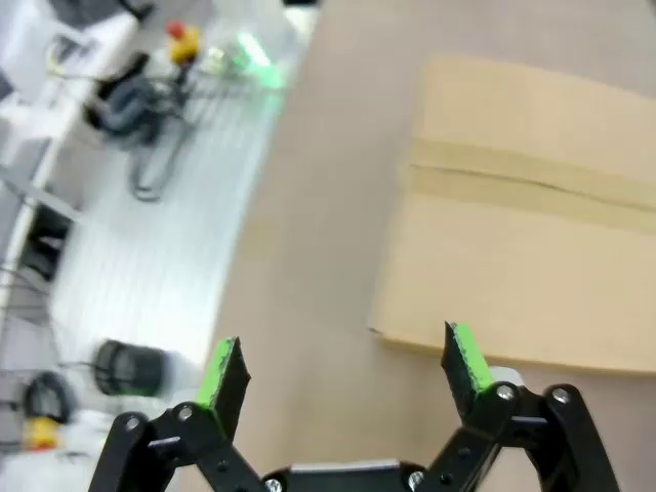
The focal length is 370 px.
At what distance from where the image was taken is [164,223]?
603 mm

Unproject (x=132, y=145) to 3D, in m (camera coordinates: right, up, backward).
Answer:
(-0.414, 0.230, -0.691)

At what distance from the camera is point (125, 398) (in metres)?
0.448

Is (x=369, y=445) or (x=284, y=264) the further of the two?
(x=284, y=264)

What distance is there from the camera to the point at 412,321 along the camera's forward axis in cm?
22.6

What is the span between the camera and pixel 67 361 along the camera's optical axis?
1.851ft

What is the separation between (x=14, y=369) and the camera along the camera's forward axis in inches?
22.53

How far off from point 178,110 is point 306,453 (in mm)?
655

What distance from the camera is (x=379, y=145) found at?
0.394 m

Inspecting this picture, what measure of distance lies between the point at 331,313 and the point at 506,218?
18.1 centimetres

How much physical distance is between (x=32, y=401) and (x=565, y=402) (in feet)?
2.689

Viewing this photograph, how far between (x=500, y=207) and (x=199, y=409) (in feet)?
0.727

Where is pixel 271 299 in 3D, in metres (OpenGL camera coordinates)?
(-0.057, -0.045, -0.363)

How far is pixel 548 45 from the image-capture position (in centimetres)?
39.1

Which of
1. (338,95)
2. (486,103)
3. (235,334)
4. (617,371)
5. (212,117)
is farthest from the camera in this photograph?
(212,117)

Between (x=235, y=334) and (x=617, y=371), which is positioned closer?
(x=617, y=371)

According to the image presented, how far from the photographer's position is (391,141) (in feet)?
1.285

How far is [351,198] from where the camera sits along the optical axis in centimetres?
38.0

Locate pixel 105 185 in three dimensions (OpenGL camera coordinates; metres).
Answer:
(-0.473, 0.146, -0.683)

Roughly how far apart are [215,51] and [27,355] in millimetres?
735

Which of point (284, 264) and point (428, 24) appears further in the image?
point (428, 24)

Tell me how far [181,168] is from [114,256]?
0.206m

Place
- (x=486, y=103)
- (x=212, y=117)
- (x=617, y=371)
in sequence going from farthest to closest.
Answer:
(x=212, y=117), (x=486, y=103), (x=617, y=371)
